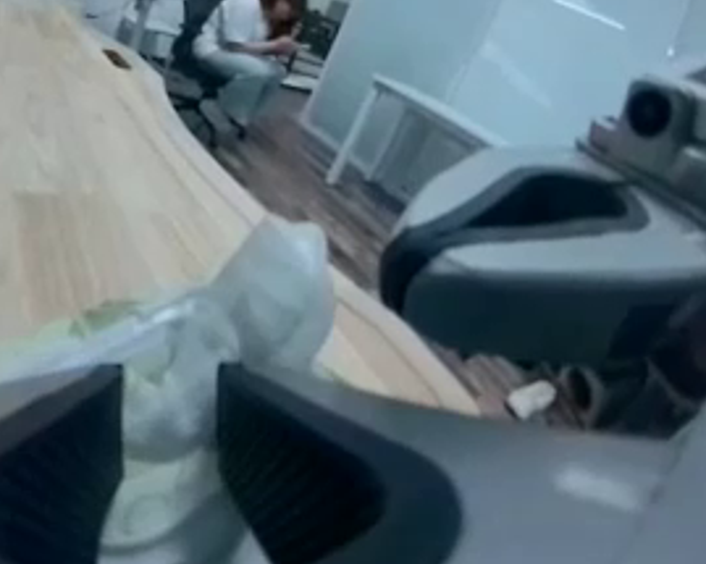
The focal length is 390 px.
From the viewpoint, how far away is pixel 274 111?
350.1 centimetres

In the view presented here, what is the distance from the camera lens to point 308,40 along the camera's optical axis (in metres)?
3.582

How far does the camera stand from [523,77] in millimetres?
2478

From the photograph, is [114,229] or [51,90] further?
[51,90]

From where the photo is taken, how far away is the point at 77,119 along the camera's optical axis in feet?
1.007

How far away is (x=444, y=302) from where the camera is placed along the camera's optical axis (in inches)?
4.01

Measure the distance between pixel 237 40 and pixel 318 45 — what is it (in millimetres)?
1916

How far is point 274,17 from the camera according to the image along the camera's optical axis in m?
1.996

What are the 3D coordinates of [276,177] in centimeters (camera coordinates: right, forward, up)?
(-44.1, 238.7, 63.8)

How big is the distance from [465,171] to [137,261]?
0.194m

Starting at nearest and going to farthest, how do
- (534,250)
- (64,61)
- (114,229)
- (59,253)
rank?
(534,250) → (59,253) → (114,229) → (64,61)

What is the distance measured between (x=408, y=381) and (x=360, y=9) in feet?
11.481

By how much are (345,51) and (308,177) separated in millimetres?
1359

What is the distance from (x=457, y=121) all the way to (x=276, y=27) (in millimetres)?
1183

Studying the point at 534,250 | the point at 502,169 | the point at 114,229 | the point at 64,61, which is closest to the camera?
the point at 534,250

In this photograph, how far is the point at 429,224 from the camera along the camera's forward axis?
11.5cm

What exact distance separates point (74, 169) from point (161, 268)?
124 mm

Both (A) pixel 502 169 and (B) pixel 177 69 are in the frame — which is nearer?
(A) pixel 502 169

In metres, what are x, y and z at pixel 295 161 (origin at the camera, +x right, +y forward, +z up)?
(-0.374, 2.759, 0.847)

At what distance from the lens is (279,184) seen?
7.671ft

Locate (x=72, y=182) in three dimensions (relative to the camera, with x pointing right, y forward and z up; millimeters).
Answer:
(-205, 238, 69)

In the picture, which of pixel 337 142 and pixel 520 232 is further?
pixel 337 142

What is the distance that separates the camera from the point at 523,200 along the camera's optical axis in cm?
14.8
